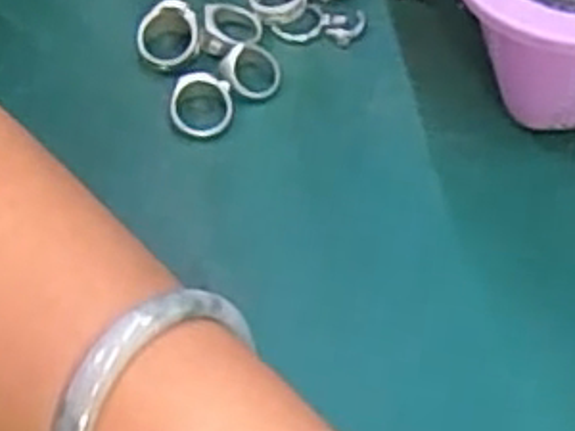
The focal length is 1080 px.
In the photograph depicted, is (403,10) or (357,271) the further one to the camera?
(403,10)

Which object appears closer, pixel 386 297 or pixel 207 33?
pixel 386 297

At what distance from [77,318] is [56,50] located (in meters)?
0.181

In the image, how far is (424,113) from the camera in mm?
410

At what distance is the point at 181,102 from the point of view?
399 millimetres

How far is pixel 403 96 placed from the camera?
415mm

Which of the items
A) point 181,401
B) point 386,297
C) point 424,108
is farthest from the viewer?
point 424,108

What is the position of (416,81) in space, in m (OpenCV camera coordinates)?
(0.050, -0.052, 0.419)

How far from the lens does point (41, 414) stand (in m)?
0.278

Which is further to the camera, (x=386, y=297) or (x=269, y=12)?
(x=269, y=12)

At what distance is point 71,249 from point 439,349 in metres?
0.130

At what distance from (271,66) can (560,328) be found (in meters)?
0.141

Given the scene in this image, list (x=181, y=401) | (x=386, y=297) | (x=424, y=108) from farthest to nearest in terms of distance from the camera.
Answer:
(x=424, y=108) > (x=386, y=297) > (x=181, y=401)

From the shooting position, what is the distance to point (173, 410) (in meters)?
0.259

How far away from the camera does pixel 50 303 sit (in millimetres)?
276

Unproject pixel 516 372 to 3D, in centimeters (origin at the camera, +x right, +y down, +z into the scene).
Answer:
(7.1, 4.9, 35.2)

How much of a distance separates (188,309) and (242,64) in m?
0.154

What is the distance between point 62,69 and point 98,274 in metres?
0.158

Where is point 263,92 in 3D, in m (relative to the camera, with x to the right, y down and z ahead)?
(-0.009, -0.047, 0.408)

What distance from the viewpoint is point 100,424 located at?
0.863 feet

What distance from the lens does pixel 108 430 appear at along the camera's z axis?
26.2cm

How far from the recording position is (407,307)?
14.32 inches

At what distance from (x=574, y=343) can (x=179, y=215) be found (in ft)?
0.449
